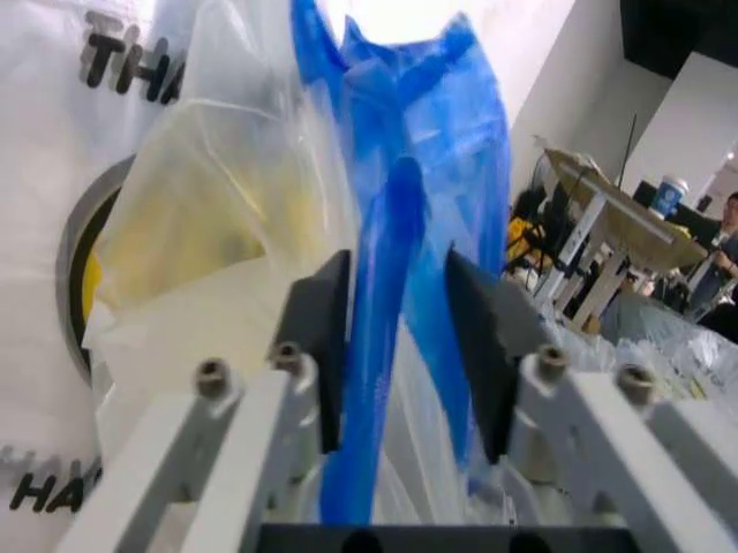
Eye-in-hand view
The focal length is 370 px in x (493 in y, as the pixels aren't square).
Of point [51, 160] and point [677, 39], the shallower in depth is point [51, 160].
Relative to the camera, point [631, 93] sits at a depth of 5.05 meters.
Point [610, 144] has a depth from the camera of 5.04 meters.
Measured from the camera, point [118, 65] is 0.16 meters away.
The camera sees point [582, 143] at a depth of 5.22 meters.
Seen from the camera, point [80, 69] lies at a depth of 0.16 meters.
